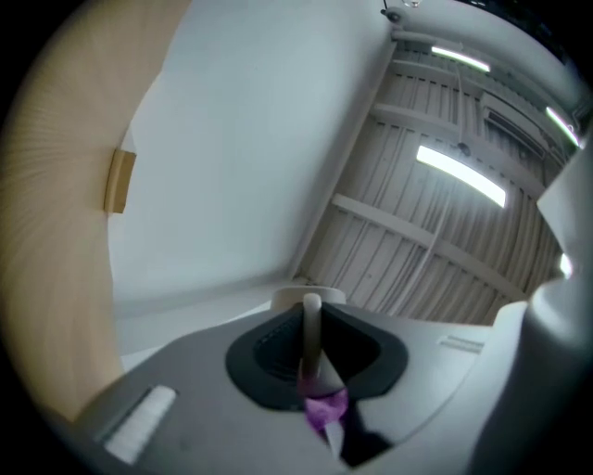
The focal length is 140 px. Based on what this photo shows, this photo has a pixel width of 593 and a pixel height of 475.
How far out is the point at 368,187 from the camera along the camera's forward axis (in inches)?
70.36

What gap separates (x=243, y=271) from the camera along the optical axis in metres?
1.156

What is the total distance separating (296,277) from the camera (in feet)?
6.604

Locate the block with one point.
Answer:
(119,181)

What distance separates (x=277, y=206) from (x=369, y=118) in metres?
1.977

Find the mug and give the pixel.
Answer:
(311,320)

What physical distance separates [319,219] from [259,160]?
3.348 feet

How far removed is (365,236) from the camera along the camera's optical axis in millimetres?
1778

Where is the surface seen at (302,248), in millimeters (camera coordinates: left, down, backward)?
(20, 163, -1767)

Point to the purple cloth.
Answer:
[324, 408]

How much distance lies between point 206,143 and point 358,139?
1.766 metres

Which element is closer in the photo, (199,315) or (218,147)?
(218,147)

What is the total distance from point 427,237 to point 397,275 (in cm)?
61.3

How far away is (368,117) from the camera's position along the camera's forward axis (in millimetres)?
1555

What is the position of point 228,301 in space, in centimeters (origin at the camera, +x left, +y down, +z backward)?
(63.9, 56.3, -103.0)

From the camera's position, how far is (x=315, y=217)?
5.625ft

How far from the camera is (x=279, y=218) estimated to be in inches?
49.68

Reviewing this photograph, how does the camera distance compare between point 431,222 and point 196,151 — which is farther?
point 431,222

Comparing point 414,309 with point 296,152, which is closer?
point 296,152

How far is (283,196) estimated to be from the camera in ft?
3.878
